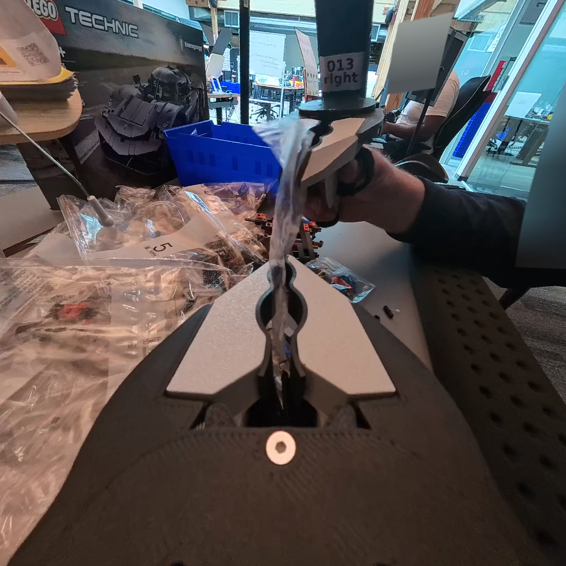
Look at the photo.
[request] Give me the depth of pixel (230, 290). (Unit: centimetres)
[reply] ~10.2 cm.
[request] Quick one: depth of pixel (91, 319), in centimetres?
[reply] ~20.8 cm.
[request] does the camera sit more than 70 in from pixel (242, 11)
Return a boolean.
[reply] False
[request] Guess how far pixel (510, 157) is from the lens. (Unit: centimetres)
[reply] ~371.3 cm.
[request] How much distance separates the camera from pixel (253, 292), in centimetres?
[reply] ~10.1 cm.
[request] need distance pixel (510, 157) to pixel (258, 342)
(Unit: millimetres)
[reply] ~5463 mm.
